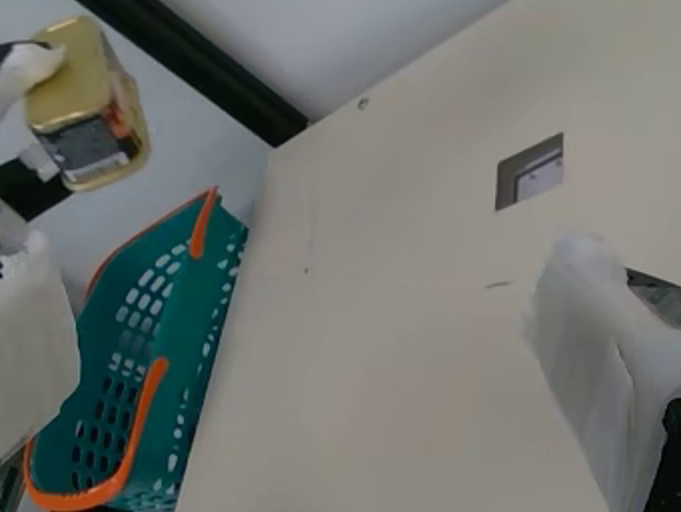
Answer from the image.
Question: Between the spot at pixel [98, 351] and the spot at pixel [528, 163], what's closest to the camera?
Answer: the spot at pixel [528, 163]

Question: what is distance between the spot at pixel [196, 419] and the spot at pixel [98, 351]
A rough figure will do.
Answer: 27 centimeters

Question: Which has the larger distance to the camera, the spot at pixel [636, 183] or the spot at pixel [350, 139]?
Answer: the spot at pixel [350, 139]

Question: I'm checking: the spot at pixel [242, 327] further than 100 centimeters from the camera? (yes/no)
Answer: no

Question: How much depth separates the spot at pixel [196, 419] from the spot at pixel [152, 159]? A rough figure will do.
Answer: 31 centimeters

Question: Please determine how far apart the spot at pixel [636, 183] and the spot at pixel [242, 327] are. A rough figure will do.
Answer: 44 centimeters

